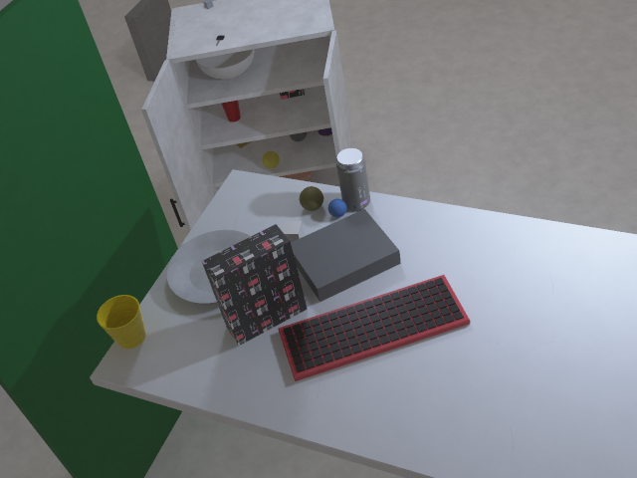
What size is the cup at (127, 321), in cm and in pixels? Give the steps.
True size ≈ 10.8 cm
Opposite edges: (108, 300), (143, 339)
Size in pixels = √((143 − 108)² + (339 − 300)²) = 52 px
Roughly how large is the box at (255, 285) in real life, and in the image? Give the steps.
True size ≈ 16.7 cm
Opposite edges: (218, 304), (296, 265)
Size in pixels = √((296 − 218)² + (304 − 265)²) = 87 px
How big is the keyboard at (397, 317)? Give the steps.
True size ≈ 35.4 cm
Opposite edges: (287, 354), (457, 298)
Size in pixels = √((457 − 287)² + (354 − 298)²) = 179 px
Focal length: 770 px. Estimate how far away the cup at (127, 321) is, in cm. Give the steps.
Distance from the camera = focal length × true size ÷ size in pixels = 770 × 10.8 ÷ 52 = 159.9 cm
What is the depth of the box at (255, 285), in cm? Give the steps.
Distance from the camera = focal length × true size ÷ size in pixels = 770 × 16.7 ÷ 87 = 147.8 cm
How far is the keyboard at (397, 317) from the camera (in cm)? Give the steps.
Distance from the camera = focal length × true size ÷ size in pixels = 770 × 35.4 ÷ 179 = 152.3 cm
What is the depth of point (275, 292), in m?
1.514
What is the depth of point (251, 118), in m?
2.697
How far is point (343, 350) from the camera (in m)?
1.488
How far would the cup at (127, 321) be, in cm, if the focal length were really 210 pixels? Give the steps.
Distance from the camera = focal length × true size ÷ size in pixels = 210 × 10.8 ÷ 52 = 43.6 cm
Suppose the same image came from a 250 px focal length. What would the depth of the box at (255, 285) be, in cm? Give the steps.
Distance from the camera = focal length × true size ÷ size in pixels = 250 × 16.7 ÷ 87 = 48.0 cm
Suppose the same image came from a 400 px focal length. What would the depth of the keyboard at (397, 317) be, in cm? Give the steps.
Distance from the camera = focal length × true size ÷ size in pixels = 400 × 35.4 ÷ 179 = 79.1 cm
